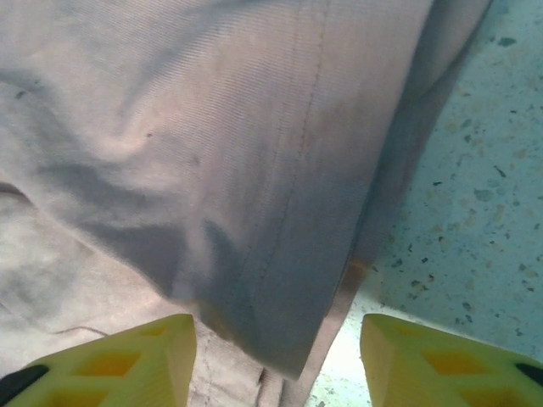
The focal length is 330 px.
(1) camera-to-pixel (x=129, y=203) minus camera-to-pixel (x=436, y=88)?
[A] 12 mm
[B] 23 mm
Solution: [B]
(2) camera-to-pixel (x=28, y=144) minus camera-to-pixel (x=325, y=142)?
Solution: 21 mm.
(3) camera-to-pixel (x=70, y=271) minus camera-to-pixel (x=288, y=148)?
[A] 55 mm
[B] 29 mm
Solution: [B]
(4) How far away does pixel (x=240, y=365) sit from the point where this was shot?
[A] 78 mm
[B] 53 mm
[C] 114 mm
Solution: [C]
(5) how far between pixel (x=28, y=144) and pixel (x=288, y=148)
[A] 185 mm
[B] 93 mm
[C] 370 mm
[D] 740 mm
Solution: [B]
(6) I'd like to know the distance between pixel (x=325, y=142) and pixel (x=240, y=365).
[A] 80 mm
[B] 18 mm
[C] 38 mm
Solution: [A]
(7) What distance separates pixel (x=129, y=203) from pixel (x=436, y=88)?
[A] 100 mm
[B] 35 mm
[C] 21 mm
[D] 59 mm
Solution: [A]
